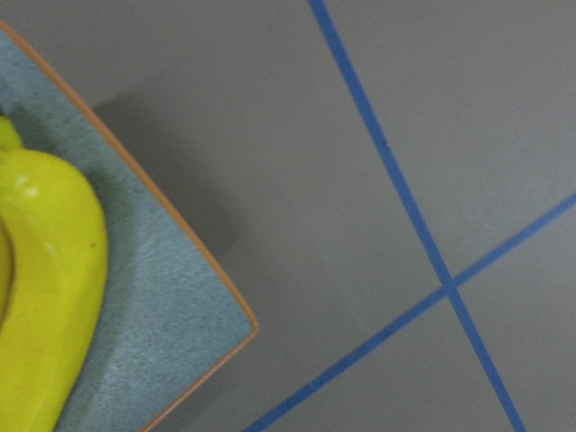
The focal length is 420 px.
The depth of pixel (170, 364) is 24.3 cm.
The camera depth at pixel (309, 311) is 32.0 cm.
Measured from the camera, pixel (398, 213) is 32.8 cm away.
Pixel (89, 377) lies at roughly 24.5 cm from the camera.
The distance from the camera to pixel (452, 136) is 33.2 cm.
Seen from the camera, pixel (364, 304) lies at a depth of 33.1 cm.
Pixel (448, 290) has a depth from the camera of 35.1 cm.
distance from pixel (448, 290) to pixel (452, 136) is roughly 12.7 cm
